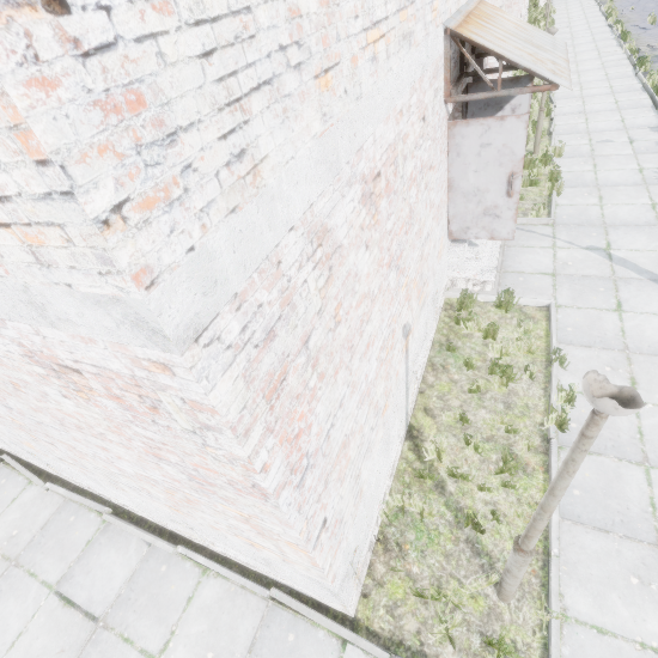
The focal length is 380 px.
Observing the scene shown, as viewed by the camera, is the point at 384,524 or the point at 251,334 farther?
the point at 384,524

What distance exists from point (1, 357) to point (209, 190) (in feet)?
7.48

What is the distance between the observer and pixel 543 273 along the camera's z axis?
8019 mm

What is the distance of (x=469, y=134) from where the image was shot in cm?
608

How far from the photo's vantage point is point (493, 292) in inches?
311

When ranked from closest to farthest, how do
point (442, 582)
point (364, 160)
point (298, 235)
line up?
point (298, 235) < point (364, 160) < point (442, 582)

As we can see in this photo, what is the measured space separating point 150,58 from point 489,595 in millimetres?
5528

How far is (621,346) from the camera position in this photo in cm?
637

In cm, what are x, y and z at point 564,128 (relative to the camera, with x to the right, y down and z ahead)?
(816, -699, 1315)

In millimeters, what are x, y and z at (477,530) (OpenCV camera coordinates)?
(1824, 2461, 4840)

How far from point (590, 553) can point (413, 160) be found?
16.2 feet

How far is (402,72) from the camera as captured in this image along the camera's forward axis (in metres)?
3.71

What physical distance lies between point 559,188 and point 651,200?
6.41 feet

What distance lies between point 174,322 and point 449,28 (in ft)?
19.2

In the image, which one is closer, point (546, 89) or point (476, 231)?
point (546, 89)

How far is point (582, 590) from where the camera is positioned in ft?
14.0

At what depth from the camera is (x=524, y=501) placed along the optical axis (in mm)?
5007

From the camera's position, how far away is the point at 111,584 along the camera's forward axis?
17.2ft

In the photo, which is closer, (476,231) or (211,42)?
(211,42)

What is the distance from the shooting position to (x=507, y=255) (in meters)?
8.69

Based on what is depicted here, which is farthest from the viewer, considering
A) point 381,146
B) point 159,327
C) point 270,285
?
point 381,146

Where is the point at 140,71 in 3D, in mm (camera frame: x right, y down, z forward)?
(-626, -858, 1226)

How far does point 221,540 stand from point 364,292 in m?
3.26
